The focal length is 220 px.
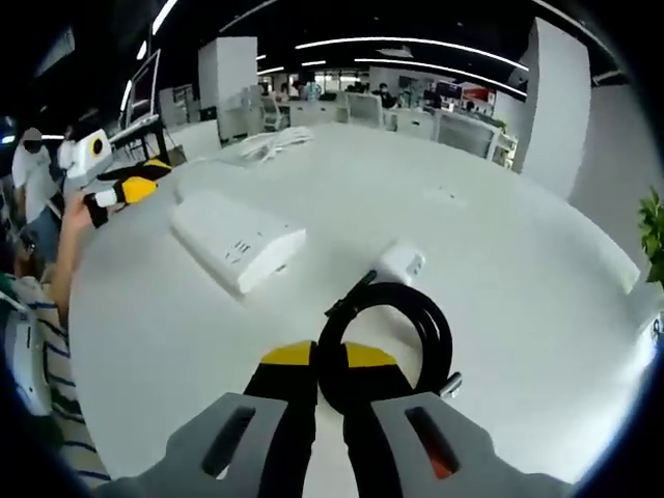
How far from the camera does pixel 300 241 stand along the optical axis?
23.9cm

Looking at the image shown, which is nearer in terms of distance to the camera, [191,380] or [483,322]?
[191,380]

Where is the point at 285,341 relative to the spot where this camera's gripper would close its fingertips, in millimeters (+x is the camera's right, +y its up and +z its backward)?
(-46, -18, -35)

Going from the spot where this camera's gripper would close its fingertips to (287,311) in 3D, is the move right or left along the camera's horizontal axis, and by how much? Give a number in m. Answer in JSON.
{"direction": "left", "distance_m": 0.048}

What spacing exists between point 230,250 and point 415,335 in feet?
0.614

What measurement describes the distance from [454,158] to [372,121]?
1.767 metres

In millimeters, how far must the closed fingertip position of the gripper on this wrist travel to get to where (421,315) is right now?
64

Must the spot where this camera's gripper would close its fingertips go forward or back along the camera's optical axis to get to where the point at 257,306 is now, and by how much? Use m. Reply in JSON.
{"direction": "forward", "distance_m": 0.061}

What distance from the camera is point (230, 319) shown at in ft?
0.571

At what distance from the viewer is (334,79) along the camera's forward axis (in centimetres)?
405.3

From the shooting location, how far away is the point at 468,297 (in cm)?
19.4

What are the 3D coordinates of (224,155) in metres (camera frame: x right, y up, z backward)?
(-0.308, 0.276, -0.550)

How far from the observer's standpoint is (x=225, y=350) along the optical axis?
150mm

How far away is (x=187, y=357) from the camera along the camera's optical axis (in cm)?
13.7

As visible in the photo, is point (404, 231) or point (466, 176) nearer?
point (404, 231)

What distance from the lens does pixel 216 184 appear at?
399mm

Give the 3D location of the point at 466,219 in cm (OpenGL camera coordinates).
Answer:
(21.7, 4.8, -30.2)

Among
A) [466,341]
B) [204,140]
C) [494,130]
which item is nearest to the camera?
[466,341]

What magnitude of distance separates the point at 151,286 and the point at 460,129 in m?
1.576

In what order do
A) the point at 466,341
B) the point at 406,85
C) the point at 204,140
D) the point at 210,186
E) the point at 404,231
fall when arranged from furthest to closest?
the point at 406,85
the point at 204,140
the point at 210,186
the point at 404,231
the point at 466,341

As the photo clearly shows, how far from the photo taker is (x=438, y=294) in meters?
0.198

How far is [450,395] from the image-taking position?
12.2cm

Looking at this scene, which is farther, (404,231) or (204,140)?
(204,140)

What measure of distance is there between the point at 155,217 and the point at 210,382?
0.332 m

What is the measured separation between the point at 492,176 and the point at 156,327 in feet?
2.560

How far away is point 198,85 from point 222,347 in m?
5.578

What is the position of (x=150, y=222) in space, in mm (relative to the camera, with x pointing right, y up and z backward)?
(-317, 48, -294)
